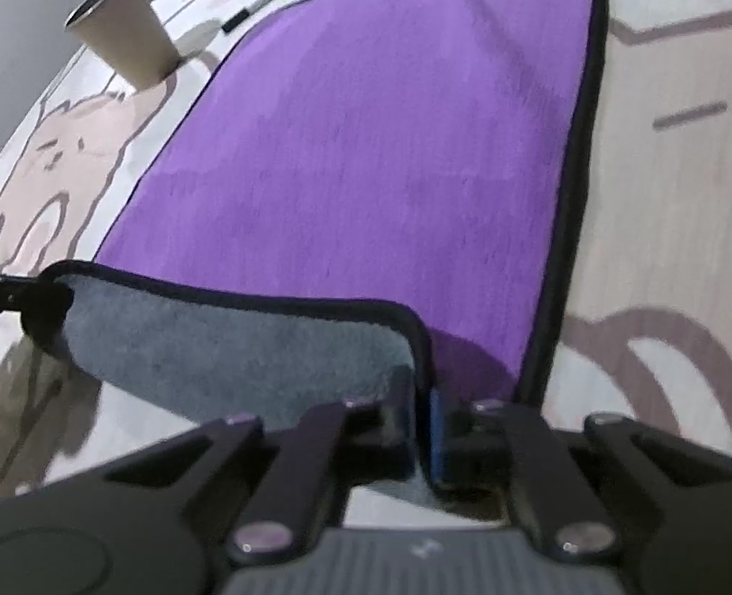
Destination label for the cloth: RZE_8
Prompt: From this vantage point, how far off is the spot at pixel (665, 306) in cm?
Response: Around 16.3 cm.

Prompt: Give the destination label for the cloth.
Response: The destination label for the cloth is RZE_8.

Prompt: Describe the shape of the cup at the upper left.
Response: It is a round, open-topped cup that tapers from the rim toward the base.

Prompt: the spot at pixel (500, 388) or the tan paper cup seen at (125, 31) nearer to camera
Response: Closer: the spot at pixel (500, 388)

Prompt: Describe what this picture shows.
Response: A black gripper holds the edge of a purple cloth with black trim, folded to show its grey underside, on a surface printed with cartoon animals, with a tan cup in the background.

Prompt: Going by depth from the camera, is the spot at pixel (552, 444) the nearer one relative to the spot at pixel (220, 208)? Reply YES or NO.
Response: YES

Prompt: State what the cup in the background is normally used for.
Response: It is normally used for holding drinks.

